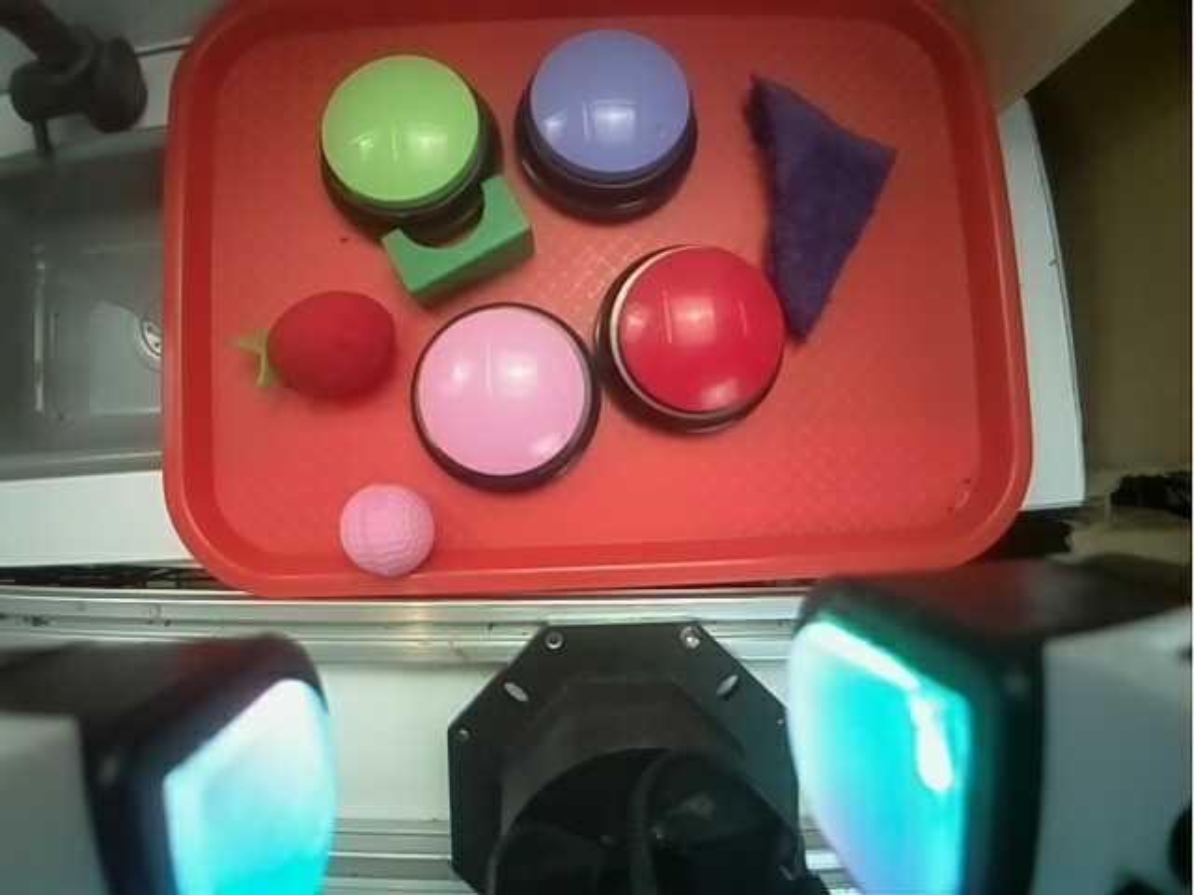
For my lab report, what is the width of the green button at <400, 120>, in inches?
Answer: 2.9 inches
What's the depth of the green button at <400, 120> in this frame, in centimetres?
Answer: 27.7 centimetres
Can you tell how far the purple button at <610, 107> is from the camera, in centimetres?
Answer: 27.8 centimetres
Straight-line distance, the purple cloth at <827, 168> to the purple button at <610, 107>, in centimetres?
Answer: 10.9 centimetres
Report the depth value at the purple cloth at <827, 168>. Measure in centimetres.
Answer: 29.1 centimetres
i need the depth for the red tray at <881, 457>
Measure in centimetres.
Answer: 30.6 centimetres
